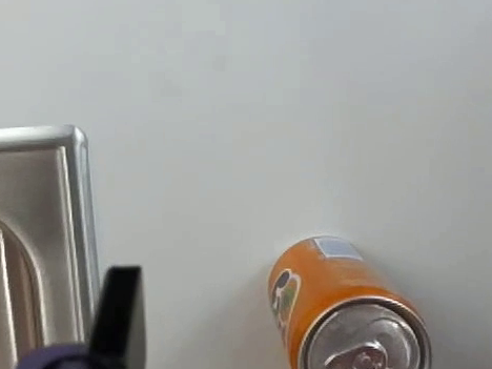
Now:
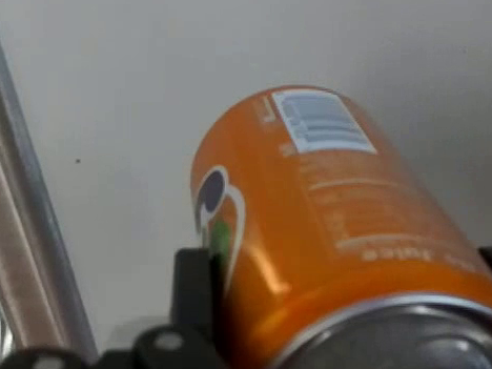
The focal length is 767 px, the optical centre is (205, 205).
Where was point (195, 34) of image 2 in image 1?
[238, 319]
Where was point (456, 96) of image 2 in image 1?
out of view
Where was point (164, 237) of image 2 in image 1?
out of view
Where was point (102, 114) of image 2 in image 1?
out of view
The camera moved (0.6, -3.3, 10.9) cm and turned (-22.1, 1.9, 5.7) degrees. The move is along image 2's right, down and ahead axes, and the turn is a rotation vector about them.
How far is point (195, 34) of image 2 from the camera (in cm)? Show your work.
Same point in image 1: (238, 319)
Lens distortion: small
Without the rotation = (238, 319) rotated by (22.1, -1.9, -5.7) degrees = (209, 17)
Parallax in y = 17 - 34 = -17 px
Pixels from centre = 17 - 205 = -188 px
Depth = (focal length * move down - pixels from centre * move ahead) / parallax = (767 * (-3.3) - (-188) * 10.9) / (-17) = (-2531.1 - (-2049.2)) / (-17) = -481.9 / (-17) = 28.3 cm
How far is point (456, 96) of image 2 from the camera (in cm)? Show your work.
Same point in image 1: out of view, so can't triangulate
Depth: about 31.3 cm
